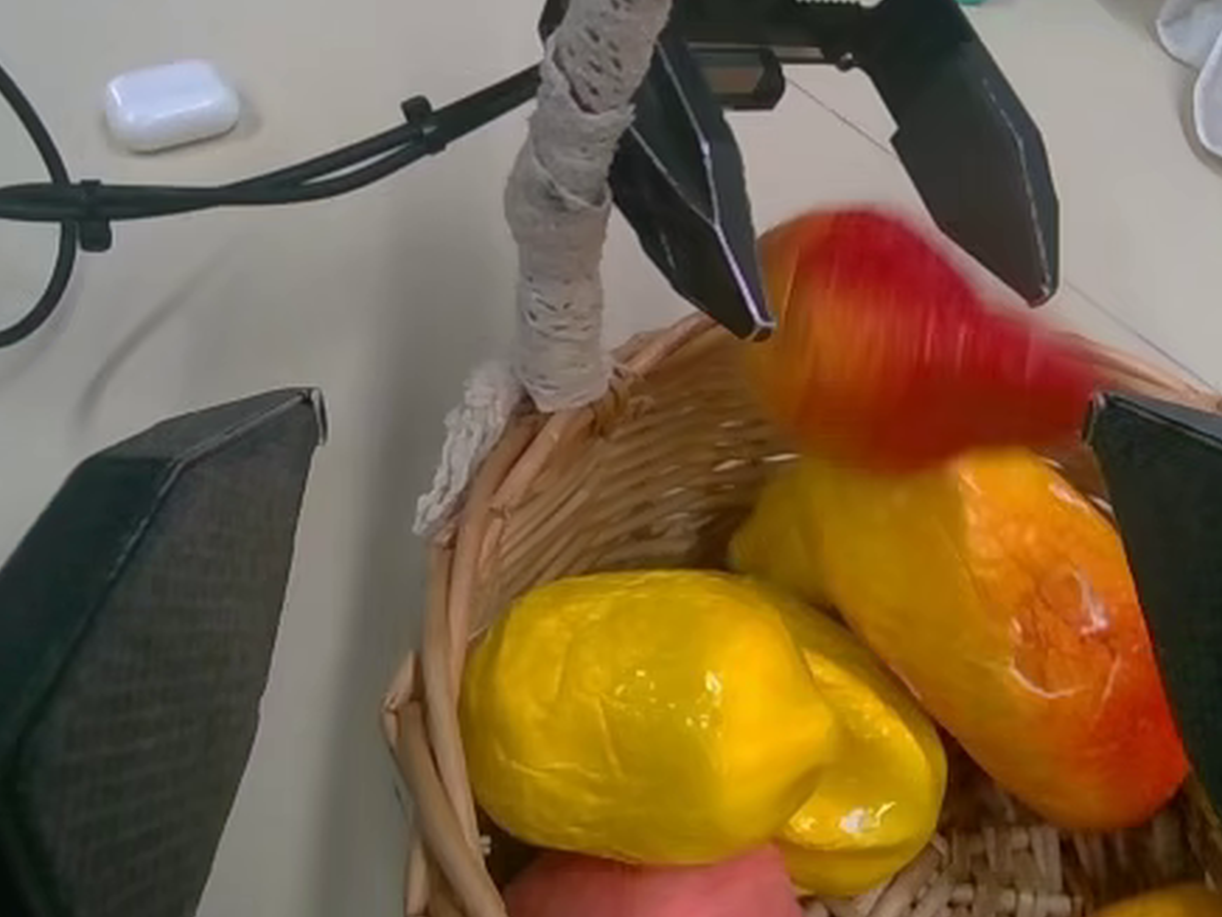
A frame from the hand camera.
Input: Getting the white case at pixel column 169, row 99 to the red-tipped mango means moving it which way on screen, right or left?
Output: right
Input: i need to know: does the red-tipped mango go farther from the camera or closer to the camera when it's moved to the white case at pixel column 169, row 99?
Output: farther
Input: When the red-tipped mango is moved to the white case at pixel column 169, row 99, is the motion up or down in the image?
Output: up
